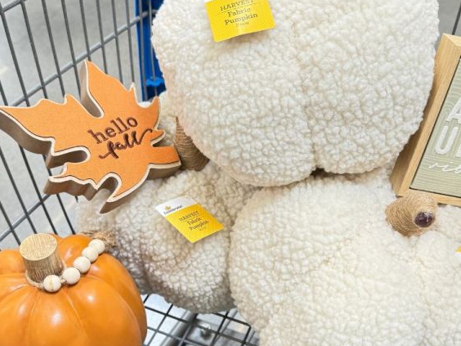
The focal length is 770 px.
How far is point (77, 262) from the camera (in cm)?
75.1
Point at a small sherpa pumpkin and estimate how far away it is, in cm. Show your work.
Position in the image: (168, 244)
Edges: (83, 199), (226, 266)
Apparent size = √((226 - 83)² + (266 - 199)²) = 158 px
Real size ≈ 16.9 cm
Depth = focal length × real size / apparent size = 770 × 16.9 / 158 = 82.4 cm
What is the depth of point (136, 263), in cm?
83.6
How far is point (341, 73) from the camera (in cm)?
68.4
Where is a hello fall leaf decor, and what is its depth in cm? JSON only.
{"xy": [93, 138], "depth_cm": 79.9}
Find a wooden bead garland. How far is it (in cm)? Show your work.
Position in the image: (55, 262)
Edges: (25, 266), (109, 246)
Apparent size = √((109 - 25)² + (266 - 246)²) = 86 px
Real size ≈ 8.1 cm
Depth = focal length × real size / apparent size = 770 × 8.1 / 86 = 72.5 cm
